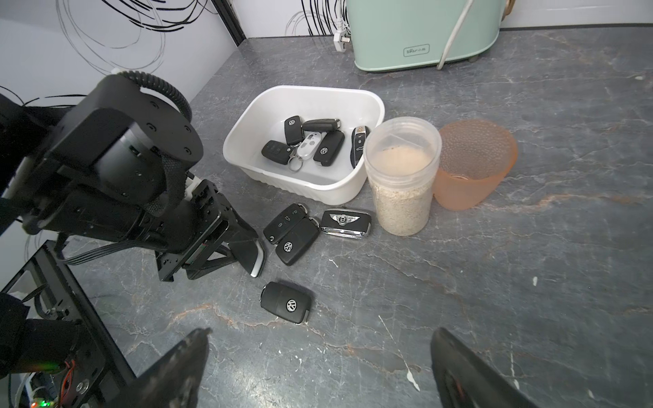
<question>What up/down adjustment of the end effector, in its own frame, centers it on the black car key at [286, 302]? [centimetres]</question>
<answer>13.5 cm down</answer>
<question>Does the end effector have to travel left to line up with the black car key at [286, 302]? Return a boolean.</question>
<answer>True</answer>
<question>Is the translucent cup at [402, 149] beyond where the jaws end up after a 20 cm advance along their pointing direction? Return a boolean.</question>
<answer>False</answer>
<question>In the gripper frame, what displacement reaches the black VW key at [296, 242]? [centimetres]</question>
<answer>3.4 cm left / 9.6 cm down / 19.3 cm forward</answer>
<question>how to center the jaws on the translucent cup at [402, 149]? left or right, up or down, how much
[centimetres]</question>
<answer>7.1 cm right / 3.8 cm up</answer>
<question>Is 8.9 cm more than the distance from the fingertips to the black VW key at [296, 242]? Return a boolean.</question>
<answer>False</answer>
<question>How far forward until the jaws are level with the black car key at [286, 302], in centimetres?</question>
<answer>13.4 cm</answer>
